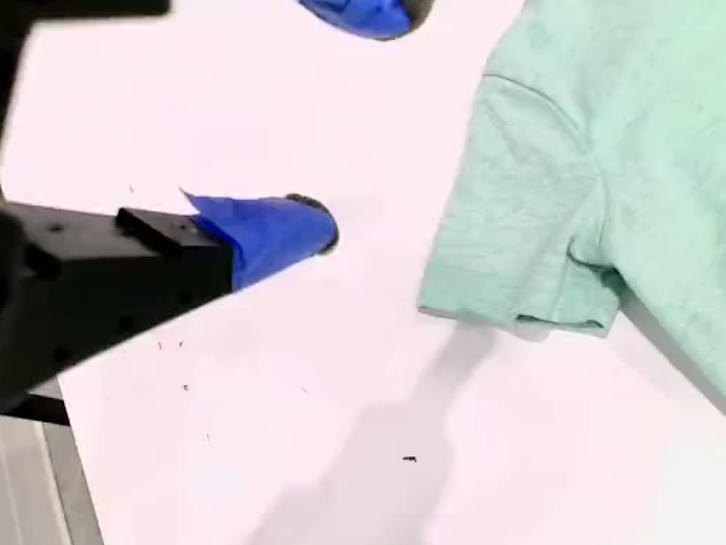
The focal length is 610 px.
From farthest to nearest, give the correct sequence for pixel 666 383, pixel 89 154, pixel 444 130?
pixel 89 154 → pixel 444 130 → pixel 666 383

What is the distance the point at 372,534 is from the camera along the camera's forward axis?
8.29 inches

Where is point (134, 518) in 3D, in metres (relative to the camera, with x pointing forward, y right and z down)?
(0.282, -0.098, 0.117)

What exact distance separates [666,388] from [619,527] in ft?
0.139

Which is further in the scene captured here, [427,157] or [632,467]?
[427,157]

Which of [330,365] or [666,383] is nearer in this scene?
[666,383]

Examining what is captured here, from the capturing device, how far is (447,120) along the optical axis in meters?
0.230

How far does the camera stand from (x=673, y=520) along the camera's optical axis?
161mm

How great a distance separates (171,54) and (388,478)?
287 millimetres

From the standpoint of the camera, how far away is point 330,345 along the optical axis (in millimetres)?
240

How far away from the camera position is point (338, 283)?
0.245m

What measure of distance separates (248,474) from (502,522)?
107mm

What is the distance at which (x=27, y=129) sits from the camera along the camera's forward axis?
1.460 feet

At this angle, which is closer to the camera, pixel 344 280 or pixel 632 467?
pixel 632 467

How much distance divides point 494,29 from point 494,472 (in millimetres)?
173

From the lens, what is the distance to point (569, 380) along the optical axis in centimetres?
18.3

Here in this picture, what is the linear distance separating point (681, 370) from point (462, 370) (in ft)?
0.215

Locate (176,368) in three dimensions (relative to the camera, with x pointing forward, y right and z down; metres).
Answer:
(0.291, -0.085, 0.048)

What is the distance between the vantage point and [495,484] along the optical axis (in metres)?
0.190

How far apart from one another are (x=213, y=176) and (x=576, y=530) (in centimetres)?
23.2

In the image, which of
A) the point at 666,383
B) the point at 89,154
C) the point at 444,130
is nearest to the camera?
the point at 666,383

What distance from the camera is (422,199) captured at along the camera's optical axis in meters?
0.230

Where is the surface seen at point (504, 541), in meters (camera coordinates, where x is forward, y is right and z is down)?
(0.184, 0.042, 0.086)
